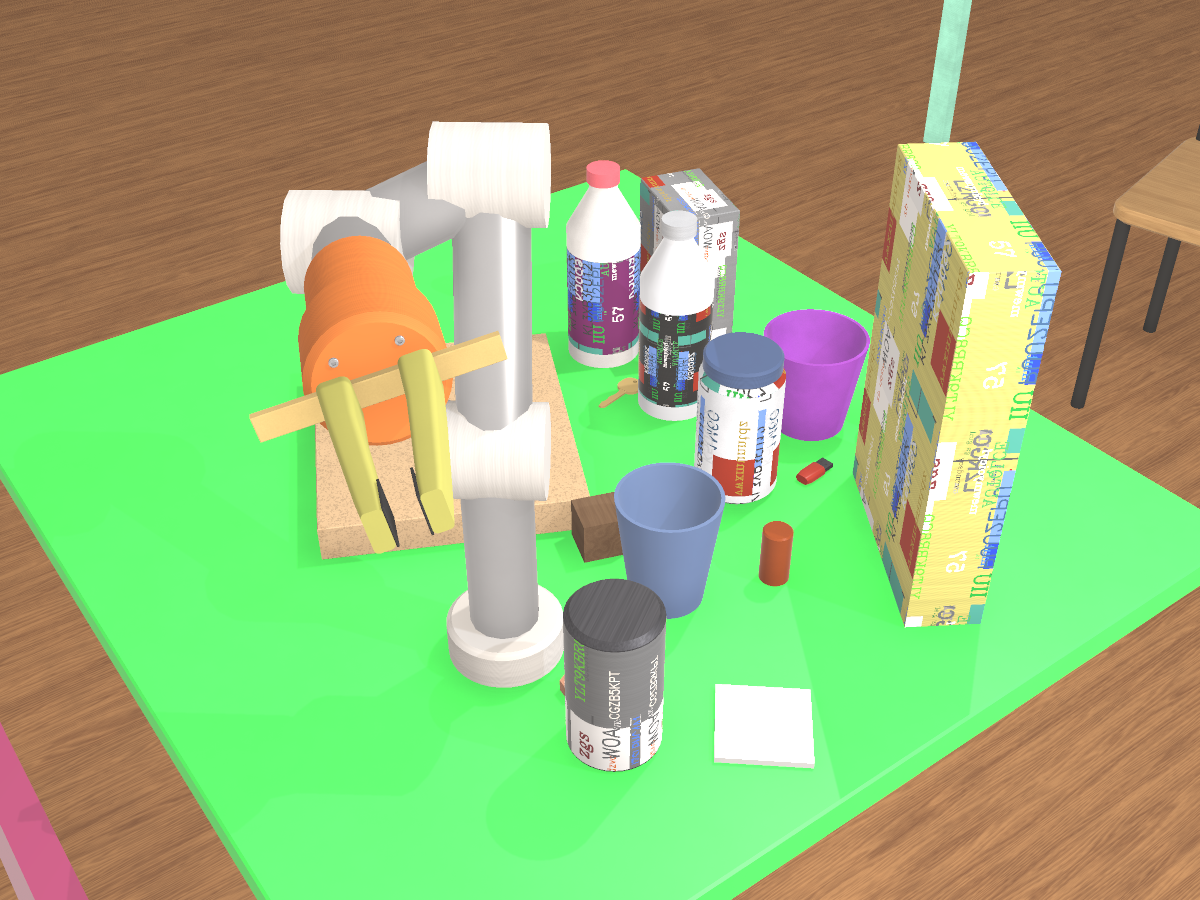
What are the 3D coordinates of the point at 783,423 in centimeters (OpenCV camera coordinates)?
(16.3, -2.4, 121.5)

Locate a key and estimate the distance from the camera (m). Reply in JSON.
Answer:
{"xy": [623, 389], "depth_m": 1.275}

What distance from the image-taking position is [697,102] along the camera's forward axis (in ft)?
13.469

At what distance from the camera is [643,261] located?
1324mm

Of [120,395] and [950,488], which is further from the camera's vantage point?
[120,395]

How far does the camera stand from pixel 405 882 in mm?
853

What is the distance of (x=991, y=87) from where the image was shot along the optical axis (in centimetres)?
418.8

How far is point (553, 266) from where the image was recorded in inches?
57.64

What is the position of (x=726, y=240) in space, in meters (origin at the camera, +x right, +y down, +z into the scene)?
(0.115, -0.190, 1.244)

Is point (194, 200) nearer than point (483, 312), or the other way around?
point (483, 312)

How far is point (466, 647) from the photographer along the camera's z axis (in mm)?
968

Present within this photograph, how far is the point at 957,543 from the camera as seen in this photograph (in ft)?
3.215

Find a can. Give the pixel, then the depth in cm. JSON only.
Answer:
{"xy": [614, 673], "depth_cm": 85.9}

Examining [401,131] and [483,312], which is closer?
[483,312]

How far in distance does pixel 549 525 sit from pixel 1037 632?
1.266 ft

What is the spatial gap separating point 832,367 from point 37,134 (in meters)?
3.430

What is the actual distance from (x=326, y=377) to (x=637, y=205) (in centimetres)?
95.1

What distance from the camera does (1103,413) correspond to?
2831mm

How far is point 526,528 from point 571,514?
0.595 ft
